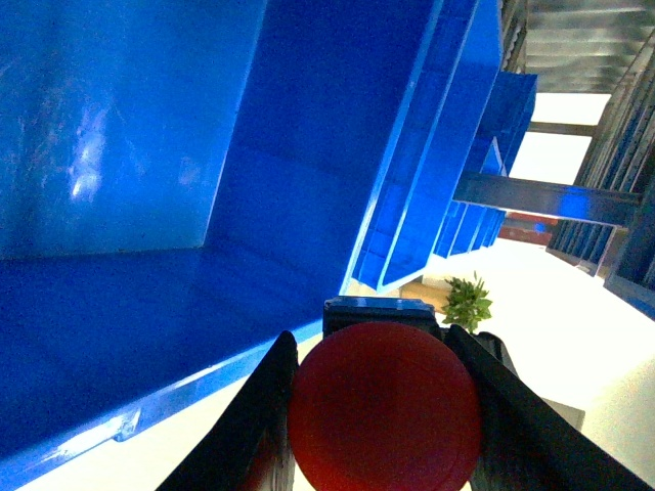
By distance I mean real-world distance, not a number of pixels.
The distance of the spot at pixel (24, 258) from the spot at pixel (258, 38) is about 27.9 cm.
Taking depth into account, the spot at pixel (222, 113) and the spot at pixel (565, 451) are 38.6 cm apart.
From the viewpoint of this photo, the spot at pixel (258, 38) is 39.2 cm away.
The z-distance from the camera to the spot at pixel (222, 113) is 38.5 cm.
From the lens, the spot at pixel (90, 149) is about 28.5 cm away.
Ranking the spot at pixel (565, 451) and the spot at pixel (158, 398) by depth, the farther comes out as the spot at pixel (158, 398).
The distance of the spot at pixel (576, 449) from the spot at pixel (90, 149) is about 32.0 cm.
